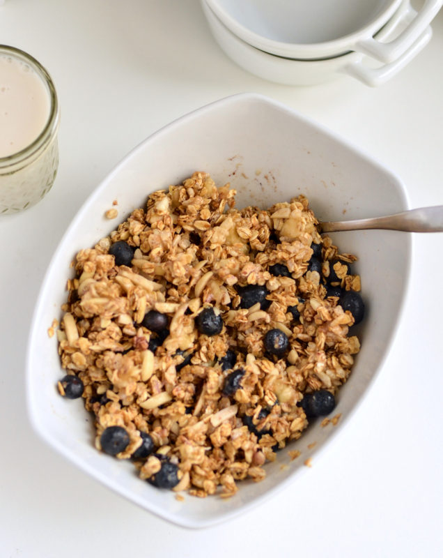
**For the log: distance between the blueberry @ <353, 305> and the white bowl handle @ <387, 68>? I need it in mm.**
I'd say 138 mm.

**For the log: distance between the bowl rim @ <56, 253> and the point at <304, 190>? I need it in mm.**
I'd say 149 mm.

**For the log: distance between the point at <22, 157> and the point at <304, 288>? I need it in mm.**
I'd say 167 mm.

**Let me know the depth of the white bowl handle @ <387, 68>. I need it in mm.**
582 mm or so.

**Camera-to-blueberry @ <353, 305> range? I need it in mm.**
Roughly 555 mm.

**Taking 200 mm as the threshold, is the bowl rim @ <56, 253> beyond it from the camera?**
Yes.

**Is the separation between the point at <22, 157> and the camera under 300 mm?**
No.

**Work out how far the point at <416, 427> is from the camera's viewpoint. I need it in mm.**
Around 609 mm.

